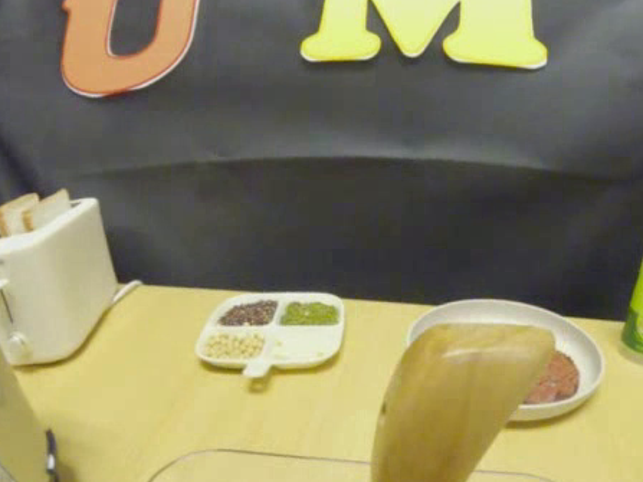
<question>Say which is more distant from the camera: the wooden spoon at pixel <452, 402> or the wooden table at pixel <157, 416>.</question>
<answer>the wooden table</answer>
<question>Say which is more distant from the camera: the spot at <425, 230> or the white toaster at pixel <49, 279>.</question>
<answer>the spot at <425, 230></answer>
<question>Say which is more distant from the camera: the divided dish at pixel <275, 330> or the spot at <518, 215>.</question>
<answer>the spot at <518, 215></answer>
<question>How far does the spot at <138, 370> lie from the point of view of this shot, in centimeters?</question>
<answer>46.1 cm</answer>
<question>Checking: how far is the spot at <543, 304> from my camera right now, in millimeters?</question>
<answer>619 mm</answer>
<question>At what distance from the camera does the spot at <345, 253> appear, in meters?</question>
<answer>0.675 m</answer>
